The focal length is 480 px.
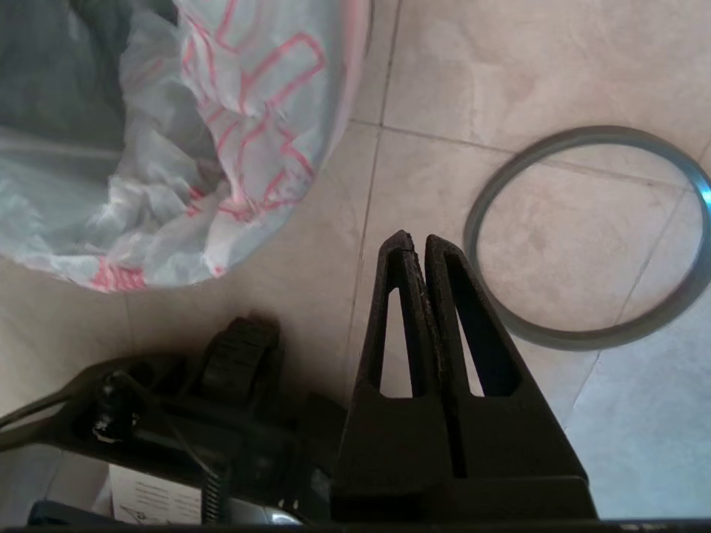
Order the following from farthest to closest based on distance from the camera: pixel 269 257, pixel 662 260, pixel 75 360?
pixel 75 360 → pixel 269 257 → pixel 662 260

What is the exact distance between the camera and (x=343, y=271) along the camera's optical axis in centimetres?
56.5

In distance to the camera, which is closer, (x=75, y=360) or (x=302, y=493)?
(x=302, y=493)

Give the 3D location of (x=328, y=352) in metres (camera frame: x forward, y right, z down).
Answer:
(0.634, -0.035, 0.114)

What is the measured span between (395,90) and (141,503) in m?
0.44

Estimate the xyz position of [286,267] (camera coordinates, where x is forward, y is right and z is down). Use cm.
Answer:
(57.8, -8.2, 0.1)

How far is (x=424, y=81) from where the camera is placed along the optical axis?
0.44 m

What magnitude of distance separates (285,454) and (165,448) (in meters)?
0.11

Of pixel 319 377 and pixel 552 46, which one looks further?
pixel 319 377

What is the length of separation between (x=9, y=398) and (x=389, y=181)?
2.511ft

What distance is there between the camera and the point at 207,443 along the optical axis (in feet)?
1.43

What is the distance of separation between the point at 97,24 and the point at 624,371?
2.055 ft

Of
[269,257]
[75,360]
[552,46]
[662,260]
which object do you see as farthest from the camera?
[75,360]

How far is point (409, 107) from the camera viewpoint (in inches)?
17.86

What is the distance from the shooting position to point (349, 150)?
0.49 m

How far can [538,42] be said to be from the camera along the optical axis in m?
0.40

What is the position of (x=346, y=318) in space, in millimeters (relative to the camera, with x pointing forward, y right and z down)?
(601, -11, 65)

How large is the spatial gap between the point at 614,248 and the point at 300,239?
341 millimetres

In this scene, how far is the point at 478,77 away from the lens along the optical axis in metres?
0.43

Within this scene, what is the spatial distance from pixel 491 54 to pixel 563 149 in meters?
0.11

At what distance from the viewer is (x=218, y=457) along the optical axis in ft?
1.36

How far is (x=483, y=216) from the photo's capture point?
1.608 feet

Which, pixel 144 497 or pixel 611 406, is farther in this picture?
pixel 611 406
